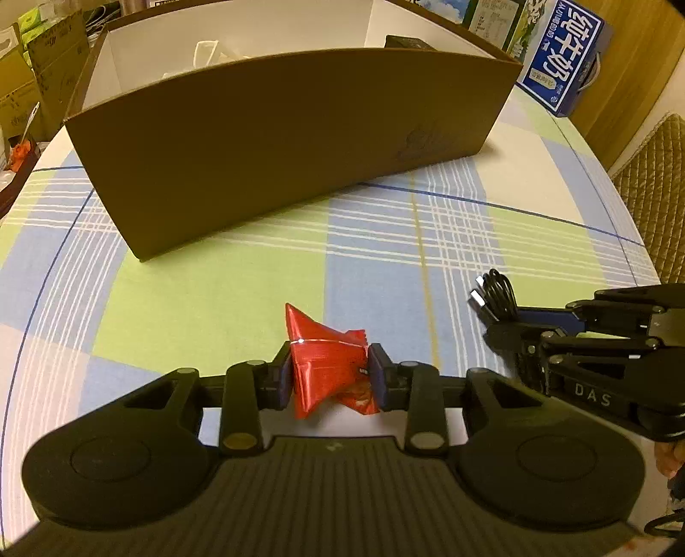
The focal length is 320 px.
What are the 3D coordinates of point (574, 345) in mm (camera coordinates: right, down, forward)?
(120, 37, 123)

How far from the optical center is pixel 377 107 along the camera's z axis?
0.190 m

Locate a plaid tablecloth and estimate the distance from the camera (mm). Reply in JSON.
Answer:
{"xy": [386, 257], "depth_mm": 223}

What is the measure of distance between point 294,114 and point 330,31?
0.956 ft

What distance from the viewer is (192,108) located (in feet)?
0.424

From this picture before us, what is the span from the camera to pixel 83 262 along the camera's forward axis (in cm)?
18.7

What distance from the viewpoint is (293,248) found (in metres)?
0.218

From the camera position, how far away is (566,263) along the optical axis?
24.8cm

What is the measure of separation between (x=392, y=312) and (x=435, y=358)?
41 mm

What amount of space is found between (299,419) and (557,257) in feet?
0.871

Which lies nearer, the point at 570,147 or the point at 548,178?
the point at 548,178

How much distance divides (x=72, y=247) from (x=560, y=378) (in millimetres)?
331

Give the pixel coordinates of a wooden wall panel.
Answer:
[642, 76]

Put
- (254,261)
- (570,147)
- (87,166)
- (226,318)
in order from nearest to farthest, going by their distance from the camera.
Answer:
(87,166) < (226,318) < (254,261) < (570,147)

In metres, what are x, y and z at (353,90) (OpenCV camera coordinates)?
(0.011, -0.108, 0.169)

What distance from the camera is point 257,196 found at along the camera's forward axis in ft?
0.679

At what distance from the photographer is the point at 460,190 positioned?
273mm

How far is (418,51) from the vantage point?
0.160 metres

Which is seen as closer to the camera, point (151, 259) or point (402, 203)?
point (151, 259)
